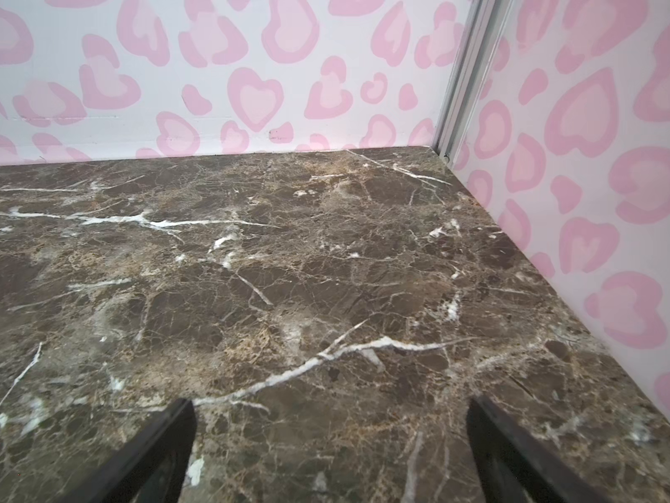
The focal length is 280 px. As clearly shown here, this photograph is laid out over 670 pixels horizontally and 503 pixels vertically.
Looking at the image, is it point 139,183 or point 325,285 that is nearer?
point 325,285

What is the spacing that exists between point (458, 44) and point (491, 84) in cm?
6.9

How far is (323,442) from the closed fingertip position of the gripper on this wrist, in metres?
0.089

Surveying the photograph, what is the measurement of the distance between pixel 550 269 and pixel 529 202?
79mm

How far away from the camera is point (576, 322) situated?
0.232 meters

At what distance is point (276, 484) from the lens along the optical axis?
0.150m

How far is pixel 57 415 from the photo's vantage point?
6.51 inches

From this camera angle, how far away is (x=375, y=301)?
0.235 metres

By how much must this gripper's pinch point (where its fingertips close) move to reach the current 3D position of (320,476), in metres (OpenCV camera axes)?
(-0.006, 0.065, 0.060)

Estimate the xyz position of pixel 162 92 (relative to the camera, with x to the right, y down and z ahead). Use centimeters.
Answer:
(-22.2, -19.1, 36.0)

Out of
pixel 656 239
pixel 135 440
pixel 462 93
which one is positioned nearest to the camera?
pixel 135 440

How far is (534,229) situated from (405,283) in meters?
0.206

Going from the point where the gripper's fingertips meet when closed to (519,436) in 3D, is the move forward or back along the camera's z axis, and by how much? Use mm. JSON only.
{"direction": "back", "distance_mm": 20}

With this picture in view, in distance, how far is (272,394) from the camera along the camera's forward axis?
0.181 meters

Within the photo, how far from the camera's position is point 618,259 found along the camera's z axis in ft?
0.856

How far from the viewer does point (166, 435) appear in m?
0.078

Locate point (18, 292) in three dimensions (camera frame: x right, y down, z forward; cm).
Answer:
(-25.3, 3.1, 22.1)

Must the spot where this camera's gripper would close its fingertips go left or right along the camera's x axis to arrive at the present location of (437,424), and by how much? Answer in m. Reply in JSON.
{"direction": "right", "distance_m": 0.066}

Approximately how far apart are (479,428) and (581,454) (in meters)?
0.145

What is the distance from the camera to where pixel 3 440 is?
0.511 feet

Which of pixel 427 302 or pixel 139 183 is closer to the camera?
pixel 427 302

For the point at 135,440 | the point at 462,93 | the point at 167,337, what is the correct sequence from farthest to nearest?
the point at 462,93 → the point at 167,337 → the point at 135,440

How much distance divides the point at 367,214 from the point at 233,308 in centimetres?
16.8

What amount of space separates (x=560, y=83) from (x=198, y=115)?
433mm

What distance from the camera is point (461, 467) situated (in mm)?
161

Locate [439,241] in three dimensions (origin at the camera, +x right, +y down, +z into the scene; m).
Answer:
(0.107, -0.010, 0.290)

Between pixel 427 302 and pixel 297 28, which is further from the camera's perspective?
pixel 297 28
